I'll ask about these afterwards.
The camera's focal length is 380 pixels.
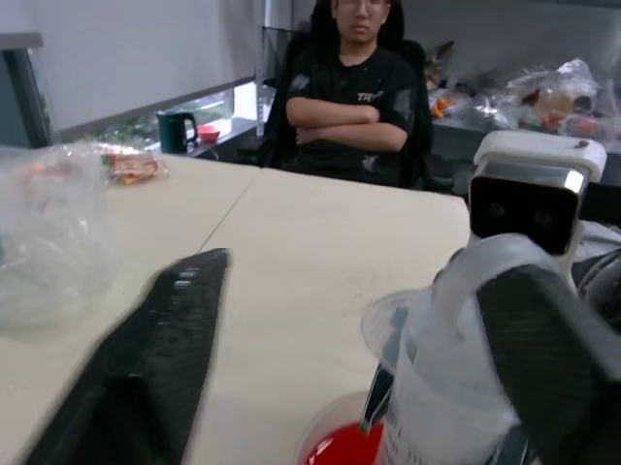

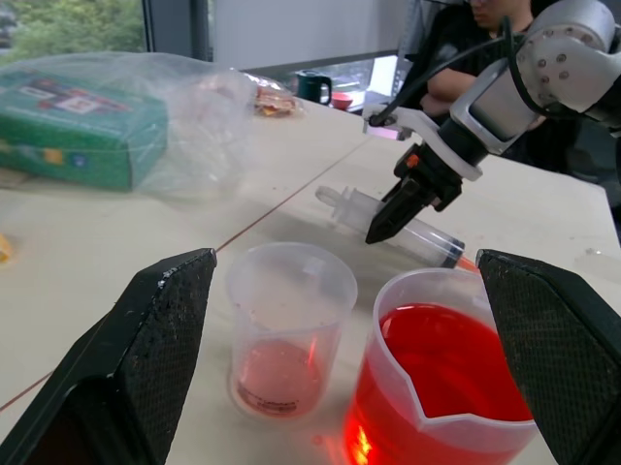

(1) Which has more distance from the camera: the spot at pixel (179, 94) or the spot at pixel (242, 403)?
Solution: The spot at pixel (179, 94) sits farther back.
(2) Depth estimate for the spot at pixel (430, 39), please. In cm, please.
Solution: That's 114.9 centimeters.
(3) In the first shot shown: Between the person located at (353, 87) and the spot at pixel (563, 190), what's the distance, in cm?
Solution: approx 105.0 centimeters
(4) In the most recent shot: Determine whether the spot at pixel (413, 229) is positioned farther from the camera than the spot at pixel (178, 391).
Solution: yes
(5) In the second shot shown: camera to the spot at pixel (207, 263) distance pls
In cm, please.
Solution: That's 9.3 centimeters.
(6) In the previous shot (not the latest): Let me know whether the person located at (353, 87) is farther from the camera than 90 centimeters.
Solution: yes
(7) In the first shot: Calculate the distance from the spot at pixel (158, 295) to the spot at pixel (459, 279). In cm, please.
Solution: It comes to 7.0 centimeters.
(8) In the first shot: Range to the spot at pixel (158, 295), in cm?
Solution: The camera is 7.2 centimeters from the spot at pixel (158, 295).
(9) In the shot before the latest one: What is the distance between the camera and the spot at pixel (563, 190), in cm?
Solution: 14.2 centimeters, roughly.
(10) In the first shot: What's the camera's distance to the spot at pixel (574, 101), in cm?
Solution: Depth: 132.5 centimeters.
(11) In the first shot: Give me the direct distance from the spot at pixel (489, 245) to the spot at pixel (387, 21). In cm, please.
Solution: The distance is about 132.3 centimeters.
